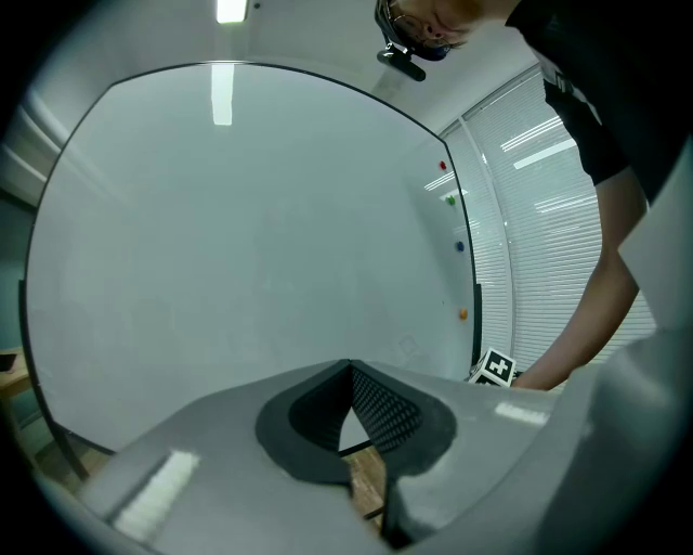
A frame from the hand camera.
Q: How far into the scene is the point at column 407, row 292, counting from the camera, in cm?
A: 29.6 centimeters, roughly.
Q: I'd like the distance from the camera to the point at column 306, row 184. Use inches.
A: Roughly 8.9 inches.
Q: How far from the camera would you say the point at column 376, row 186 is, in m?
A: 0.285 meters or so.
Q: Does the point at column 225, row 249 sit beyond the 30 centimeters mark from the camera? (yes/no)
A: no
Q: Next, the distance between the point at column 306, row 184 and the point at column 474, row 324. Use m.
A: Roughly 0.578 meters.
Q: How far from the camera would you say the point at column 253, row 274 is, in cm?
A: Looks like 18.6 centimeters.
